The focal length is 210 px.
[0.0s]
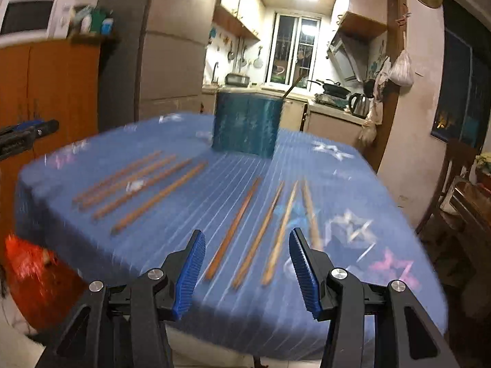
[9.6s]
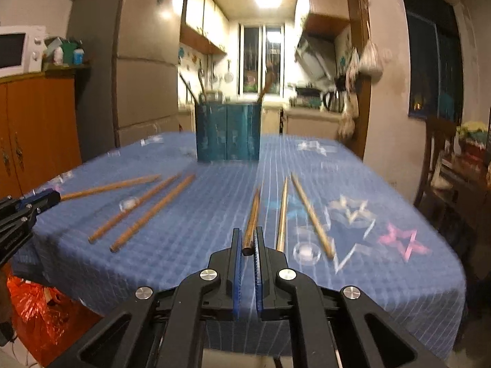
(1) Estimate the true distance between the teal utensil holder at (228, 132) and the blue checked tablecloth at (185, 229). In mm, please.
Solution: 272mm
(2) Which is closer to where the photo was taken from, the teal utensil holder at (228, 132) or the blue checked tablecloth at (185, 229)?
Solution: the blue checked tablecloth
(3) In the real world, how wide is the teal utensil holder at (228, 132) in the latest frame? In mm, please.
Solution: 145mm
